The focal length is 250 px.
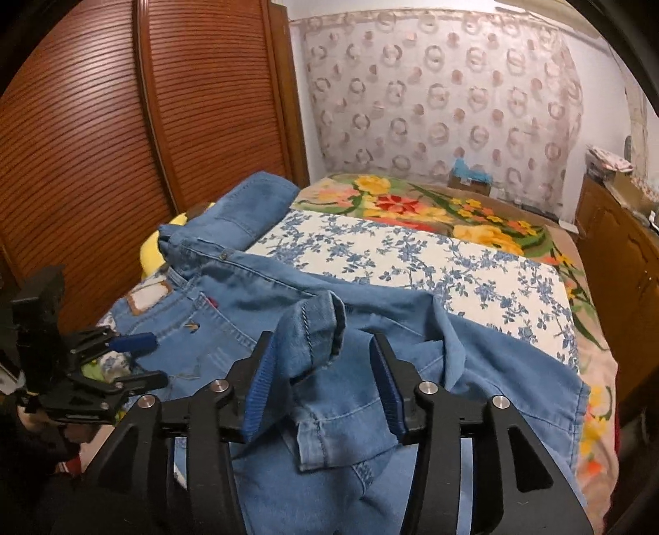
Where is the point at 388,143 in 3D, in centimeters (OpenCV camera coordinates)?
(54.4, -106.5, 184.2)

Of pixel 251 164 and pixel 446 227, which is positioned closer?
pixel 446 227

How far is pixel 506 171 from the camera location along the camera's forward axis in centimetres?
143.2

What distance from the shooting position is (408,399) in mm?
71

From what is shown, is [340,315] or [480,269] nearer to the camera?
[340,315]

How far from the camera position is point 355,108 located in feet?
5.818

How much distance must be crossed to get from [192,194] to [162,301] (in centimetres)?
73.8

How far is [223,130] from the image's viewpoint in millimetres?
904

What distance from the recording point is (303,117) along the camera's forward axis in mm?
2036

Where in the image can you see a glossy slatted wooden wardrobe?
(124,124)

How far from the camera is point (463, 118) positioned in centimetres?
140.7

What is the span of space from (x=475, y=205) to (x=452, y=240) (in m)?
0.942

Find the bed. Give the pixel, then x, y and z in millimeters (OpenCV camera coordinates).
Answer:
(412, 255), at (135, -25, 362)

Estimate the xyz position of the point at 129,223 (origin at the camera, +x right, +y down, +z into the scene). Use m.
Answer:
(-0.690, -0.175, 0.703)

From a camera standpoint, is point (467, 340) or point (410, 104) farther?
point (410, 104)

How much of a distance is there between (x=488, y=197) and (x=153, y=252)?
1.521 meters

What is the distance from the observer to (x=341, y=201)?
3.869ft

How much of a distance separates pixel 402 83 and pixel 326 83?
65.4 cm

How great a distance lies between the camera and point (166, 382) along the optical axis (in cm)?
18.0
